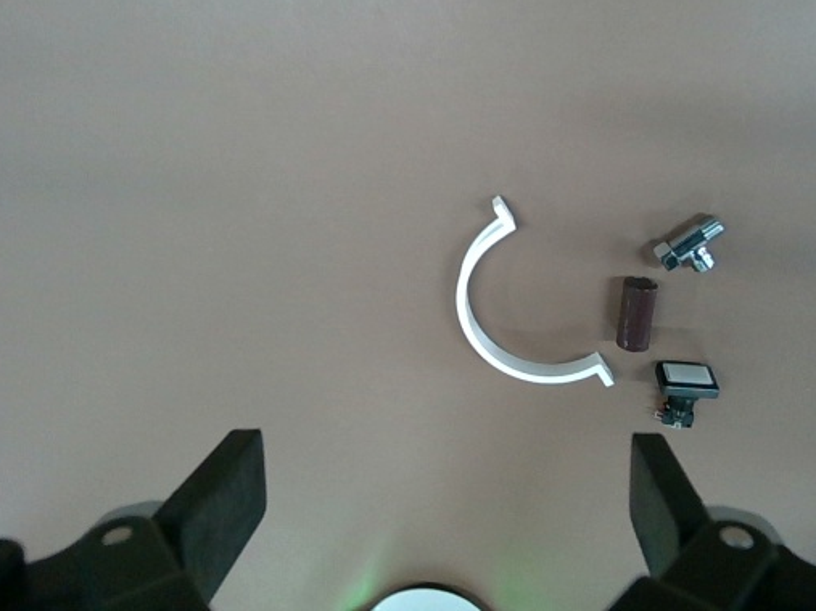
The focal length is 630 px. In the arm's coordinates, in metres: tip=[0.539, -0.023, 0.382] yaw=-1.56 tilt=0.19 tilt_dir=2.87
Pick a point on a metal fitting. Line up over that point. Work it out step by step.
Metal fitting: pixel (691, 243)
Going straight down, the gripper lands at: (496, 184)
Offset right in the image ≈ 0.163 m
Offset up in the image ≈ -0.050 m
Image right, in the arm's axes = (cos(yaw), sin(yaw)) = (cos(-1.56), sin(-1.56)) = (0.011, -1.000)
Image up, in the arm's axes = (-sin(yaw), cos(yaw)) = (1.000, 0.011)
Move = offset right * image right + offset up * image up = 0.163 * (0.011, -1.000) + (-0.050) * (1.000, 0.011) = (-0.048, -0.164) m
Target = tip + move = (0.539, -0.023) + (-0.048, -0.164) = (0.491, -0.187) m
Distance to move = sqrt((-0.048)^2 + (-0.164)^2) = 0.171 m
Lined up before moving (within 0.02 m)? 0.171 >= 0.02, so no
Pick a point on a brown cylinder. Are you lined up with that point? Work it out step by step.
Brown cylinder: pixel (634, 311)
Going straight down, the gripper lands at: (496, 184)
Offset right in the image ≈ 0.119 m
Offset up in the image ≈ -0.110 m
Image right, in the arm's axes = (cos(yaw), sin(yaw)) = (cos(-1.56), sin(-1.56)) = (0.011, -1.000)
Image up, in the arm's axes = (-sin(yaw), cos(yaw)) = (1.000, 0.011)
Move = offset right * image right + offset up * image up = 0.119 * (0.011, -1.000) + (-0.110) * (1.000, 0.011) = (-0.109, -0.120) m
Target = tip + move = (0.539, -0.023) + (-0.109, -0.120) = (0.430, -0.143) m
Distance to move = sqrt((-0.109)^2 + (-0.120)^2) = 0.162 m
Lined up (within 0.02 m)? 0.162 >= 0.02, so no
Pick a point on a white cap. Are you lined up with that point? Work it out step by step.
White cap: pixel (683, 383)
Going straight down, the gripper lands at: (496, 184)
Offset right in the image ≈ 0.164 m
Offset up in the image ≈ -0.178 m
Image right, in the arm's axes = (cos(yaw), sin(yaw)) = (cos(-1.56), sin(-1.56)) = (0.011, -1.000)
Image up, in the arm's axes = (-sin(yaw), cos(yaw)) = (1.000, 0.011)
Move = offset right * image right + offset up * image up = 0.164 * (0.011, -1.000) + (-0.178) * (1.000, 0.011) = (-0.176, -0.166) m
Target = tip + move = (0.539, -0.023) + (-0.176, -0.166) = (0.363, -0.189) m
Distance to move = sqrt((-0.176)^2 + (-0.166)^2) = 0.242 m
Lined up (within 0.02 m)? 0.242 >= 0.02, so no
